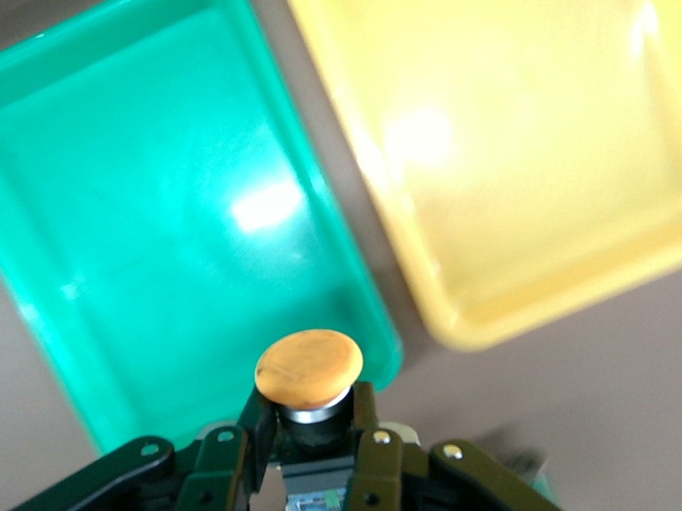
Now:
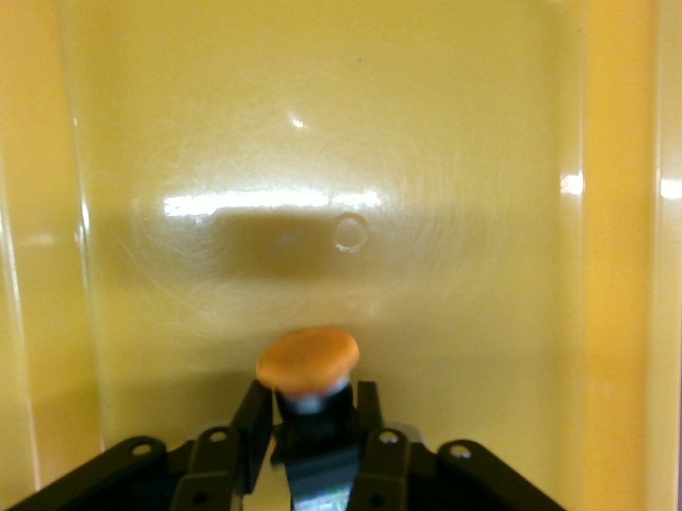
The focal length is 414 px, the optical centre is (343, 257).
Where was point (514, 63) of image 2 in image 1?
out of view
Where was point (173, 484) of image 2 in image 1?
on the gripper
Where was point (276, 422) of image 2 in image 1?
moved
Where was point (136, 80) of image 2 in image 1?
[364, 18]
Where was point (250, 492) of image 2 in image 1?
on the gripper
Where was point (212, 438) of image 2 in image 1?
on the gripper
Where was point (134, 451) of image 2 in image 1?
on the gripper
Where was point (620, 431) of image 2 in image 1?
out of view
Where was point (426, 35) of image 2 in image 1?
out of view
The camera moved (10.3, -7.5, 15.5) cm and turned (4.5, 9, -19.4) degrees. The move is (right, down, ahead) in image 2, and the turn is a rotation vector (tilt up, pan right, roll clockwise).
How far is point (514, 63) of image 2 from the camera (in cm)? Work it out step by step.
Match in image 1: out of view, so can't triangulate
Depth ≈ 17.9 cm
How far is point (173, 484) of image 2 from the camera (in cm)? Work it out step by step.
Match in image 1: it moves with the camera, so can't triangulate
Depth ≈ 10.4 cm
